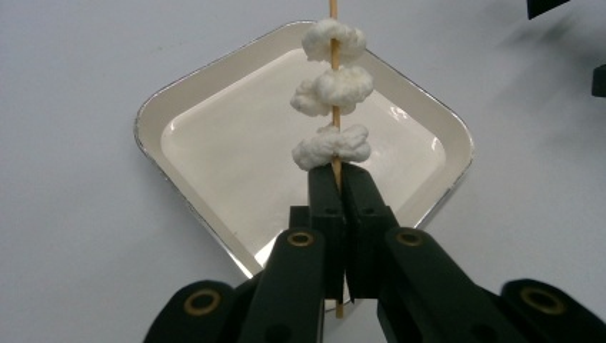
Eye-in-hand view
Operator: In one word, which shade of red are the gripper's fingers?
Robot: Black
Operator: Nearer to camera: the thin wooden skewer at [332, 43], or the spot at [479, 222]?
Robot: The thin wooden skewer at [332, 43]
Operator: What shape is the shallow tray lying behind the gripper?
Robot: Square with rounded corners
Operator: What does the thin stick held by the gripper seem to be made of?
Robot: The stick seems to be made of wood.
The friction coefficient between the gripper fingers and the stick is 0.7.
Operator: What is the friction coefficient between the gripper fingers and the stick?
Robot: 0.7
